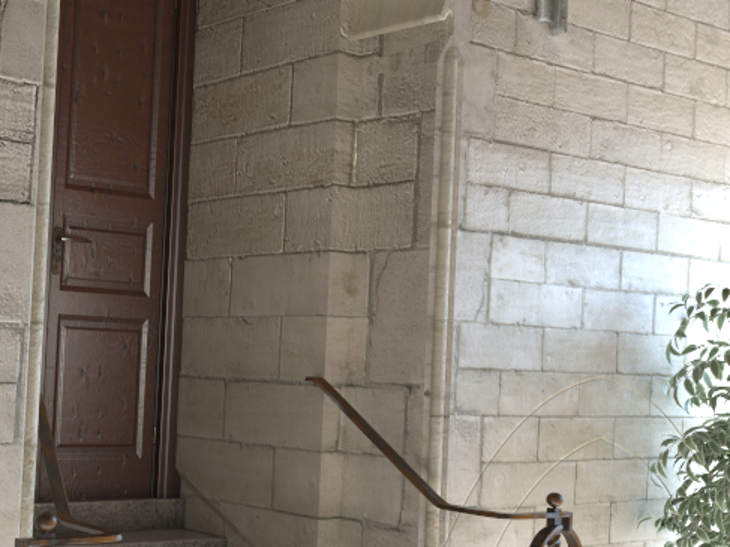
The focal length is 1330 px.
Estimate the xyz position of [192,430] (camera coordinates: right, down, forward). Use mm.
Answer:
(-593, 542, 4531)

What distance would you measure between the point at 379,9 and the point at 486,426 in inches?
50.8

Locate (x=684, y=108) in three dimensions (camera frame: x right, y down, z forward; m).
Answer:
(1.07, -0.56, 4.64)

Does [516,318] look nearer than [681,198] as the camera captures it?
Yes

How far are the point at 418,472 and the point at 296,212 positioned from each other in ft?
3.04

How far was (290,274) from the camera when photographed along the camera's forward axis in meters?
4.20

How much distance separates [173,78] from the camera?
466 centimetres

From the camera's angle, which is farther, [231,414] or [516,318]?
[231,414]

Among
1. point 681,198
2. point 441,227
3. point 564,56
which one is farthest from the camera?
point 681,198

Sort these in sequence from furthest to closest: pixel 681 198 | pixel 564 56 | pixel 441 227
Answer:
pixel 681 198 → pixel 564 56 → pixel 441 227

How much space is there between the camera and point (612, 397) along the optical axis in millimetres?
4357

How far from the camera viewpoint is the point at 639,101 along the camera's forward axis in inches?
176

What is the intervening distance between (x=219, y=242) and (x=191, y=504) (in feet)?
3.00

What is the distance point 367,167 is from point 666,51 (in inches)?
46.2

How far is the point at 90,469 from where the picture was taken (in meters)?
4.39

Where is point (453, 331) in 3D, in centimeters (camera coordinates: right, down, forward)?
(25, 17, 387)

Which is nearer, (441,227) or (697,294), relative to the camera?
(441,227)

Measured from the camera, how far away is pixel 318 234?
4117mm

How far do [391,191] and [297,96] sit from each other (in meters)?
0.49

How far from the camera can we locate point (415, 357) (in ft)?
12.8

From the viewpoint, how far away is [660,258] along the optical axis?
4.54 metres

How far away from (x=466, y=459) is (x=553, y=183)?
2.98 feet

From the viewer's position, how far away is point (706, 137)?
4731 millimetres
